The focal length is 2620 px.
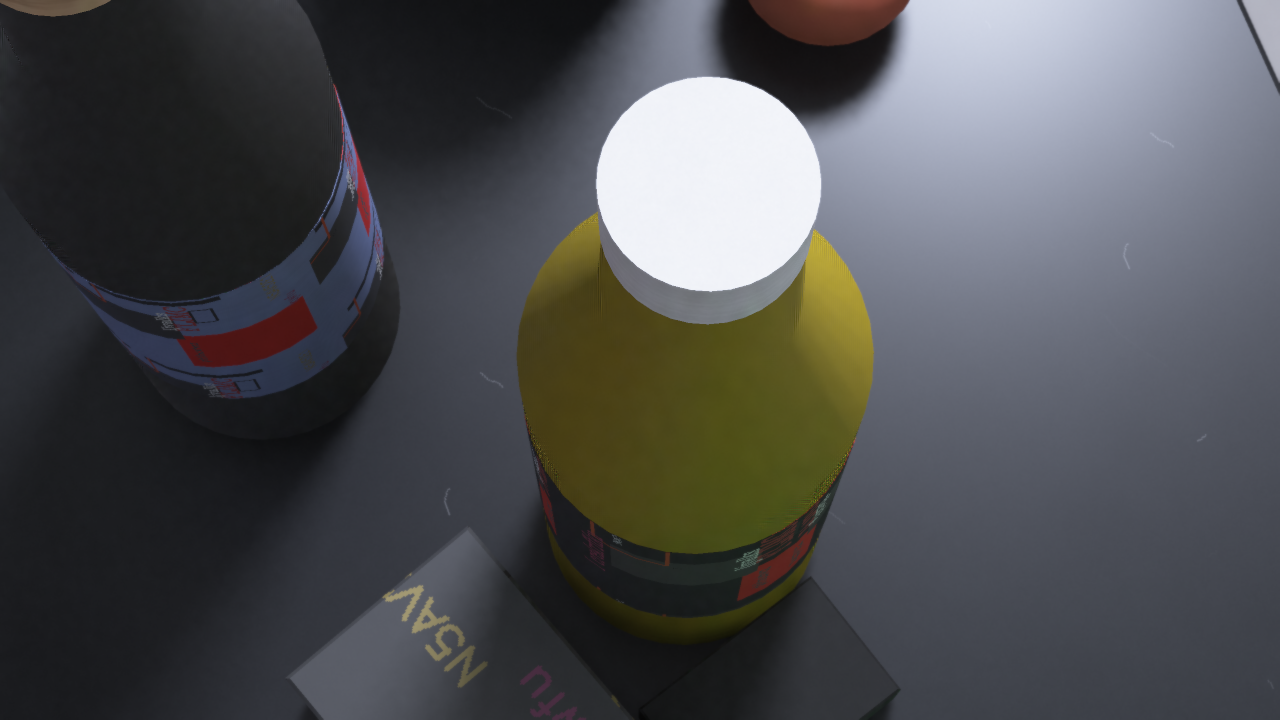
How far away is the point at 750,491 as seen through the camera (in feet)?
1.393

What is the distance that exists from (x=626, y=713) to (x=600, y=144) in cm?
13.8

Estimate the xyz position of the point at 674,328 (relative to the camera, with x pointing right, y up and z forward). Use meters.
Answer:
(0.005, 0.004, 0.369)

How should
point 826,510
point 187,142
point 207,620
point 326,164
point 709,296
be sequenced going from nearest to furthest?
point 709,296
point 187,142
point 326,164
point 826,510
point 207,620

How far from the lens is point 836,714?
21.43 inches

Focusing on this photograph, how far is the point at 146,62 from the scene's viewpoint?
1.305 feet

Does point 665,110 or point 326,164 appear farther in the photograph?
point 326,164

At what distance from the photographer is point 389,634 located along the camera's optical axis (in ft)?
1.733

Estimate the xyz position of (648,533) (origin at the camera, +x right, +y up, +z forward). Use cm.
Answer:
(0.1, -2.9, 44.2)

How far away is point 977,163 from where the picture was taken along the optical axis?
0.592m

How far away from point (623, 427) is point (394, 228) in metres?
0.189

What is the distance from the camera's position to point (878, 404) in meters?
0.579

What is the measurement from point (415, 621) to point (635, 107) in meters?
0.202

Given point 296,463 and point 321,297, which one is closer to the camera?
point 321,297

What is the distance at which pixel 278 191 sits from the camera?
44.3 cm

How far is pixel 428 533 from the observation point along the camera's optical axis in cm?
57.2

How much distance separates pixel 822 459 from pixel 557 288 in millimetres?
52
